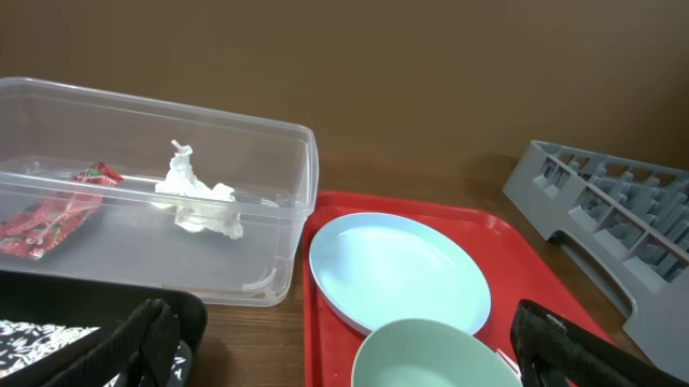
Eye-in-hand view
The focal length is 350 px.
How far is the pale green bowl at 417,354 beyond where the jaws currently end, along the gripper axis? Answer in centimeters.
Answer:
11.6
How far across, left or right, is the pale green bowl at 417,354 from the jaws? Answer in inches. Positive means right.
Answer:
2.2
